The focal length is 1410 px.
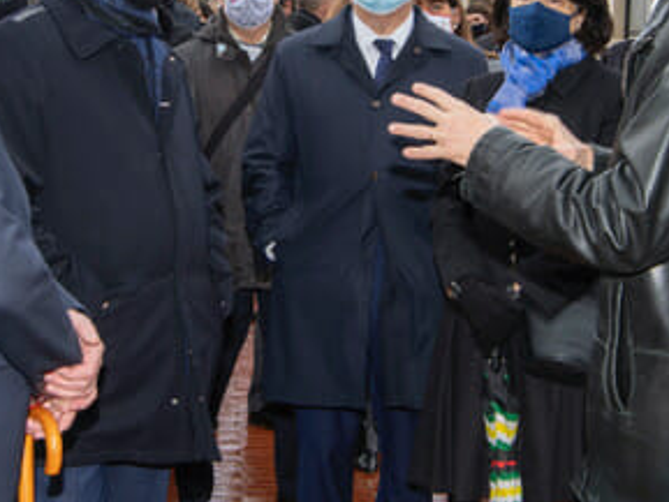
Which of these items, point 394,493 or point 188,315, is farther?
point 394,493

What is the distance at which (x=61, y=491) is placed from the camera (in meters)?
3.57

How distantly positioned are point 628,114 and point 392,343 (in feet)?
6.77

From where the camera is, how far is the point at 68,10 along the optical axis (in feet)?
12.1

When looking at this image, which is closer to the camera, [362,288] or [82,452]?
[82,452]

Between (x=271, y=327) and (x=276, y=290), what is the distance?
13cm

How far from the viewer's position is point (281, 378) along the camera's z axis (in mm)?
4896

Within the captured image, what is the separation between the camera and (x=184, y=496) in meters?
5.87

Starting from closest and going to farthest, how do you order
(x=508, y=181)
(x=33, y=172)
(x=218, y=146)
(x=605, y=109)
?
(x=508, y=181) < (x=33, y=172) < (x=605, y=109) < (x=218, y=146)

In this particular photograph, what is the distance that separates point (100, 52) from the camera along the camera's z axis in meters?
3.66

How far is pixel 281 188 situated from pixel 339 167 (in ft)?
0.89

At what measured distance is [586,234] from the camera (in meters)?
2.66

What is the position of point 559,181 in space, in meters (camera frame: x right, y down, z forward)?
(0.43, -0.13, 2.74)

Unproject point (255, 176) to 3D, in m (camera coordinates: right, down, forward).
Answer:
(-0.28, -0.26, 5.05)

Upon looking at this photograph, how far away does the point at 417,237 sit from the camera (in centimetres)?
484

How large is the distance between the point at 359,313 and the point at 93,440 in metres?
1.45

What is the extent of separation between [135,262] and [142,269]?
0.03m

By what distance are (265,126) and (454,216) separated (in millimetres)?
1101

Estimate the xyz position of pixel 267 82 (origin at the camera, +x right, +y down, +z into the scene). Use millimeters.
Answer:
(-242, -609, 5076)

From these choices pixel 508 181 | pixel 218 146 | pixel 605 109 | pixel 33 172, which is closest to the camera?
pixel 508 181

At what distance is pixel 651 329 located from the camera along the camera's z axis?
2.75 m

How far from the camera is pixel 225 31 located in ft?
21.1

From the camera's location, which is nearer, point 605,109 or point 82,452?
point 82,452
